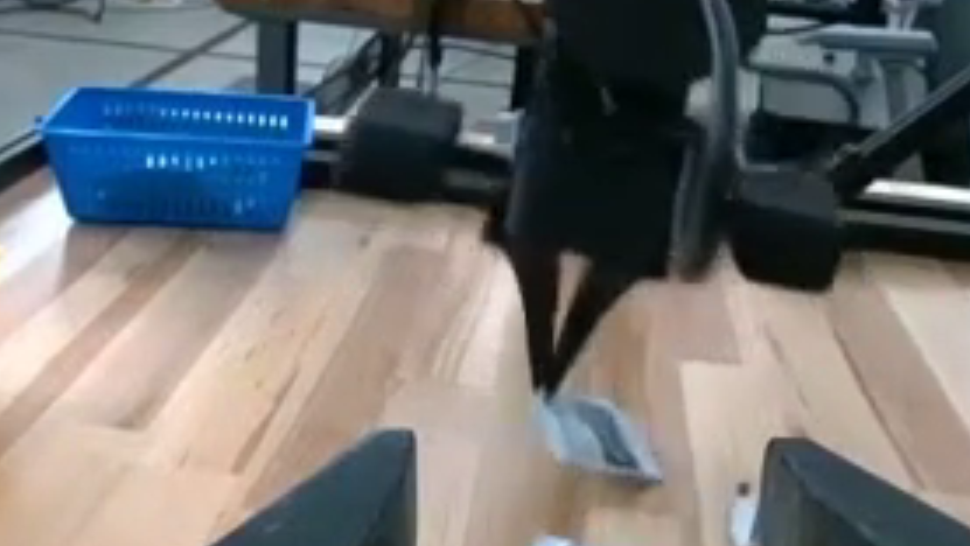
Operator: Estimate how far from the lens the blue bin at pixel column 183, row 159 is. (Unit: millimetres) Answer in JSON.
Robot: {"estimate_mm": 659}
